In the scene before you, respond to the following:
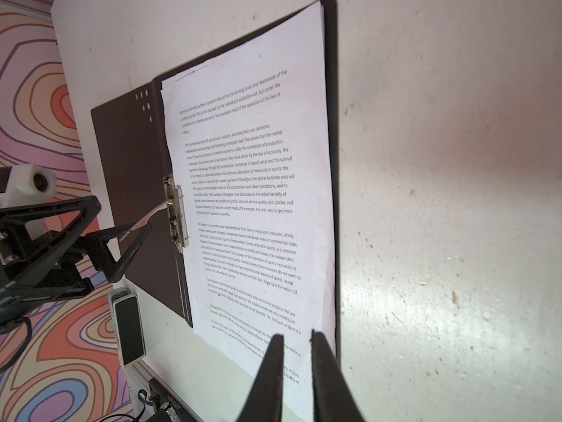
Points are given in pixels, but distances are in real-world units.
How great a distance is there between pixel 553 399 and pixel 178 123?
35.3 centimetres

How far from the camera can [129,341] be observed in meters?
0.507

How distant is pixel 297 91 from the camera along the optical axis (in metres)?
0.175

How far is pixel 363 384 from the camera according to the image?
0.187m

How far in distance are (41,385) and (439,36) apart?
87.9 centimetres

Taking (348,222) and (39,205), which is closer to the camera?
(348,222)

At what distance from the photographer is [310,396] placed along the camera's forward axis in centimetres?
22.9

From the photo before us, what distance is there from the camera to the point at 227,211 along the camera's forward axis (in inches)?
10.07

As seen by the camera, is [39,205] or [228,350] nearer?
[39,205]

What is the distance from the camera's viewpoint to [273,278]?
0.230m

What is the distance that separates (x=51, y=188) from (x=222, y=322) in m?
0.251

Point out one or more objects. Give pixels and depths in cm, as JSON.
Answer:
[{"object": "metal spine clip", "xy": [176, 213], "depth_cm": 32.2}, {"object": "small black block", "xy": [129, 330], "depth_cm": 50.3}]

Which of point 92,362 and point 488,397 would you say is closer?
point 488,397

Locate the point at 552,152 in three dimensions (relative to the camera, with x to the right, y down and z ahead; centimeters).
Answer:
(11.9, -2.4, 9.8)

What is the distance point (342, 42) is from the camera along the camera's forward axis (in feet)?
0.487

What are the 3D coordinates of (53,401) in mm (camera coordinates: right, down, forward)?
(-515, 404, 589)

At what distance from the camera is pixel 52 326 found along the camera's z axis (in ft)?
1.918

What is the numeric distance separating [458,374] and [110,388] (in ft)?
2.743
